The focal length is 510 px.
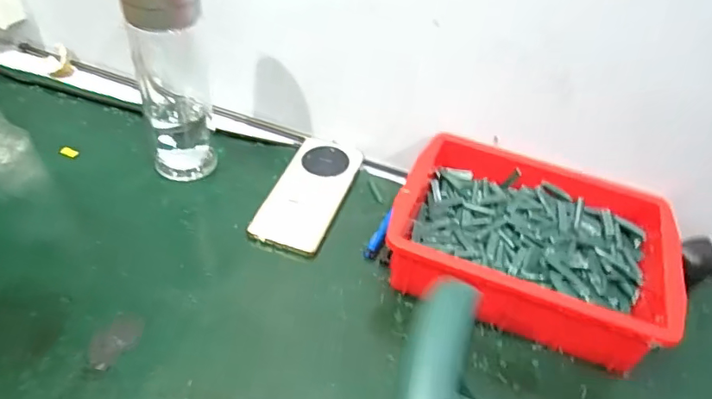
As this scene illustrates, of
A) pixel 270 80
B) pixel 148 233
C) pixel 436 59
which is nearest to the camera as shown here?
pixel 148 233

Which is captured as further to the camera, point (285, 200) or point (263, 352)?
point (285, 200)

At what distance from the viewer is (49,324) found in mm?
434

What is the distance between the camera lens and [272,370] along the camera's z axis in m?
0.423

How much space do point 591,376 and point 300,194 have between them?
0.329 m

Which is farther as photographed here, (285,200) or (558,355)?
(285,200)

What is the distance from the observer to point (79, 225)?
51.8 cm

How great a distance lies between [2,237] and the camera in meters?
0.502

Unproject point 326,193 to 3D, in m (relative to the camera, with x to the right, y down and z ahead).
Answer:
(-0.032, -0.007, 0.566)

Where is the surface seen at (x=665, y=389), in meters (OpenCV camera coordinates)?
(0.266, 0.163, 0.440)

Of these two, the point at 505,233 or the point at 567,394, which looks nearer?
the point at 567,394

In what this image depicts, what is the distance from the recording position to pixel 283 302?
47.2 centimetres

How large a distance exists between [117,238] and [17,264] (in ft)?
0.290

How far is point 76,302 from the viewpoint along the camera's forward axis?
0.451m

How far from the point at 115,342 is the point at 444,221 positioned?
0.328 meters

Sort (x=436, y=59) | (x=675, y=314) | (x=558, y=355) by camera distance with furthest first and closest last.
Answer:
(x=436, y=59) > (x=558, y=355) > (x=675, y=314)

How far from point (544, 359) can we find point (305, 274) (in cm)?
23.0

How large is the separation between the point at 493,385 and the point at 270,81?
0.417 metres

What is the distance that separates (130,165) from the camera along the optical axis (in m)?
0.590

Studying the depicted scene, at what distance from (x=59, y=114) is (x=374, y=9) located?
706 millimetres

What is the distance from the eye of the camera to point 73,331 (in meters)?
0.430

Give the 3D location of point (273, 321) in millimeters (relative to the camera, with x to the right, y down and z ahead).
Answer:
(-74, 109, 458)

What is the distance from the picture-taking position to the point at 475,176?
567 millimetres
